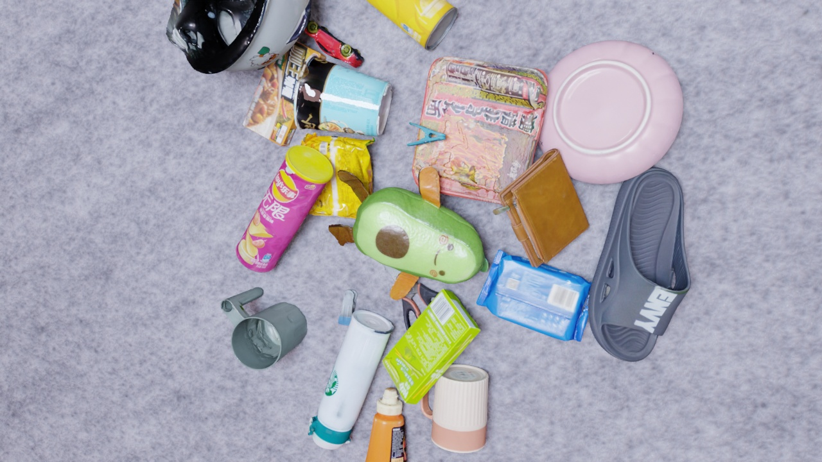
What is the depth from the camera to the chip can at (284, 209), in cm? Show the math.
Edges: (316, 150), (253, 270)
Physical span across the line of sight ~ 20.3 cm
Apparent span = sqrt((316 - 253)**2 + (270 - 150)**2) = 136 px
Focal length ~ 590 px
Distance from the camera = focal length * physical span / apparent span = 590 * 20.3 / 136 = 88.1 cm
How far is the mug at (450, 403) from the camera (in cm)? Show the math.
Edges: (454, 364), (454, 452)
Physical span across the line of sight ~ 13.3 cm
Apparent span = 452 - 364 = 88 px
Distance from the camera = focal length * physical span / apparent span = 590 * 13.3 / 88 = 89.2 cm
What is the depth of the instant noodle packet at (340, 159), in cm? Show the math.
Edges: (337, 136), (337, 216)
Physical span across the line of sight ~ 12.1 cm
Apparent span = 216 - 136 = 80 px
Distance from the camera = focal length * physical span / apparent span = 590 * 12.1 / 80 = 89.2 cm
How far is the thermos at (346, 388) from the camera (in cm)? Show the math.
Edges: (375, 313), (322, 448)
Physical span across the line of sight ~ 22.8 cm
Apparent span = sqrt((375 - 322)**2 + (448 - 313)**2) = 145 px
Distance from the camera = focal length * physical span / apparent span = 590 * 22.8 / 145 = 92.8 cm
